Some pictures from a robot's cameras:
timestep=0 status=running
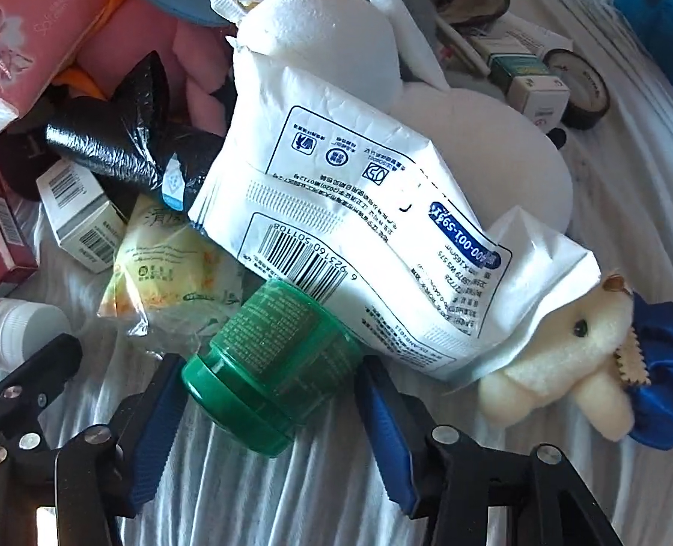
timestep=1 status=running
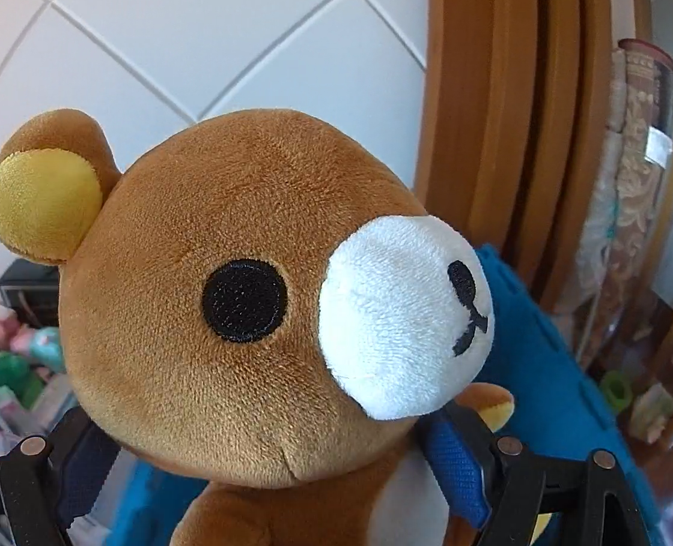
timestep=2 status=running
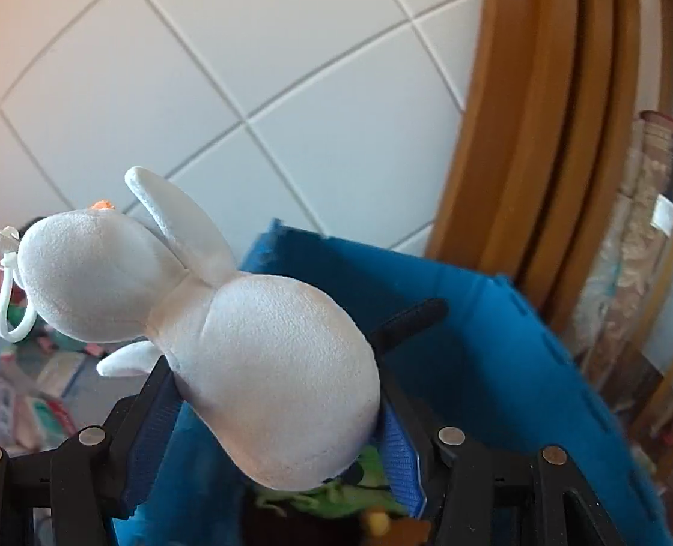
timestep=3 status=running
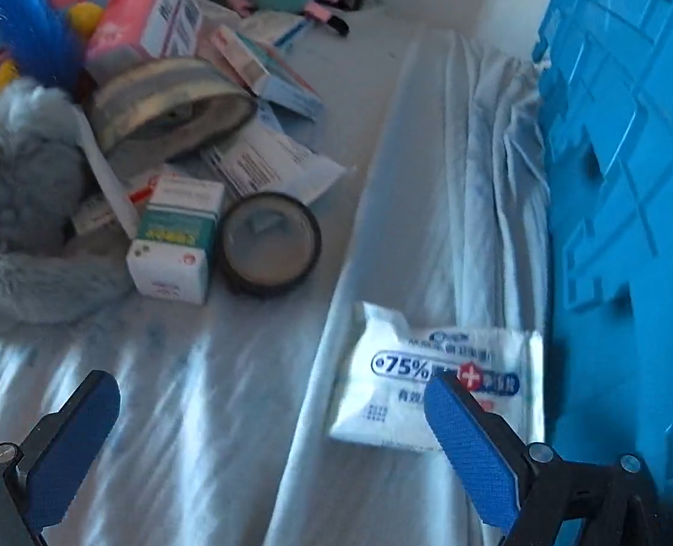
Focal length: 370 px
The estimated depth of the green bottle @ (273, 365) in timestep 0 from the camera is 4 in.
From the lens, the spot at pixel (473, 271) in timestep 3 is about 9 in away.
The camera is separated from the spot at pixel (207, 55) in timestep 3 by 10 in.
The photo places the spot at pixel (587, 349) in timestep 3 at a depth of 6 in.
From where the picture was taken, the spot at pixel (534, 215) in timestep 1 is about 29 in away.
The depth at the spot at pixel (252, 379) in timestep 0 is 4 in.
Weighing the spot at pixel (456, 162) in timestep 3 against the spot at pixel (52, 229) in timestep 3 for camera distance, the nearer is the spot at pixel (52, 229) in timestep 3.
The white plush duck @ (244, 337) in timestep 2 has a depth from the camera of 4 in.
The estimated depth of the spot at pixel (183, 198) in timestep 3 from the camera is 7 in.
